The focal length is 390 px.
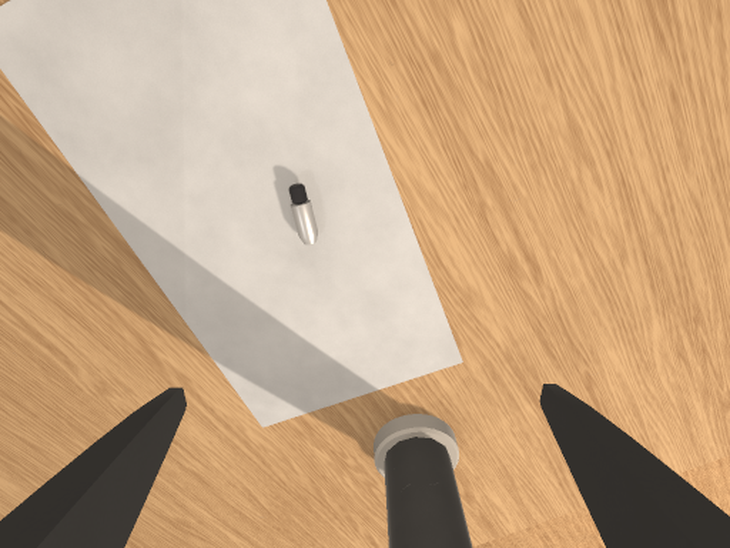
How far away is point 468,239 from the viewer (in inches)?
12.70

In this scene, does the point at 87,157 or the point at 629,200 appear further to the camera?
the point at 629,200

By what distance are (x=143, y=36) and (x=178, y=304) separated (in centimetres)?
20.5

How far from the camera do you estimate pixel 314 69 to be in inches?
10.48

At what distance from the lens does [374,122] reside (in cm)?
28.2

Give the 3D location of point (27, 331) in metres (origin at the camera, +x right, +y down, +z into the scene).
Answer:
(-0.309, 0.053, 0.356)

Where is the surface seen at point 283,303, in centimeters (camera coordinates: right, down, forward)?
(-7.3, 2.6, 34.6)

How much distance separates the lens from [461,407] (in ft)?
1.324

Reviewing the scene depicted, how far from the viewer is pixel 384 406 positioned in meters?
0.401

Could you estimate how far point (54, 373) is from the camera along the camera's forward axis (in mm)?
377

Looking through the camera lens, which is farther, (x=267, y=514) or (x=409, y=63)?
(x=267, y=514)

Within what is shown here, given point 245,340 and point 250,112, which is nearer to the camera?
point 250,112

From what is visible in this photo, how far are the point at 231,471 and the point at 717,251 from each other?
0.525m

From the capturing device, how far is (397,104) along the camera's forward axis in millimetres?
277

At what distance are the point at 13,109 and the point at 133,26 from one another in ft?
0.359

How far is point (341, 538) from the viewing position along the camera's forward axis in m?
0.499

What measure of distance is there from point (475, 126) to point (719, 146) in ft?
0.612
